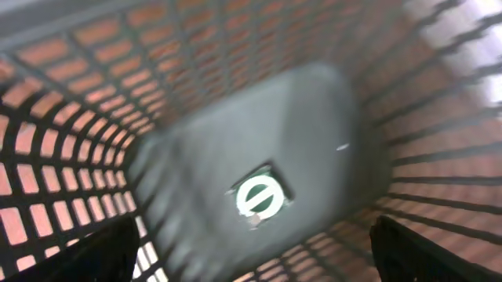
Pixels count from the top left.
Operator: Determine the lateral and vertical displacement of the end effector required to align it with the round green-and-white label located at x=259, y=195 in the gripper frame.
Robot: The in-plane displacement from the gripper axis to the round green-and-white label located at x=259, y=195 amounts to 0.9 cm right and 14.3 cm down.
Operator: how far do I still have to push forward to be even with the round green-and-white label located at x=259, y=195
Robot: The fingertips would draw level with the round green-and-white label located at x=259, y=195 after a forward move of 20.4 cm.
